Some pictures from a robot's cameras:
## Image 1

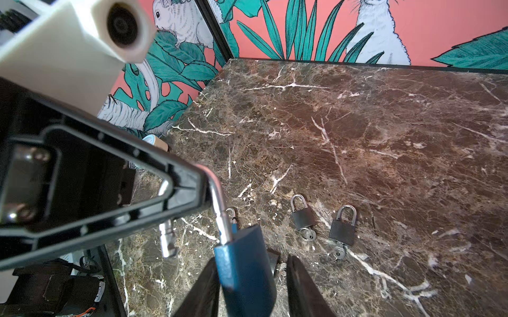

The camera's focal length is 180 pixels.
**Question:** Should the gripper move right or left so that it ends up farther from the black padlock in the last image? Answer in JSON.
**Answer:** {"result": "left"}

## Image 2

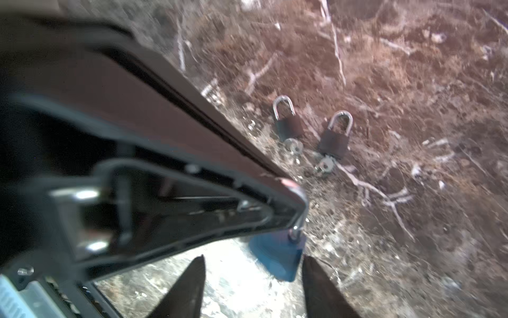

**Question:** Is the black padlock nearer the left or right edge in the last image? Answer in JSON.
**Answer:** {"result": "right"}

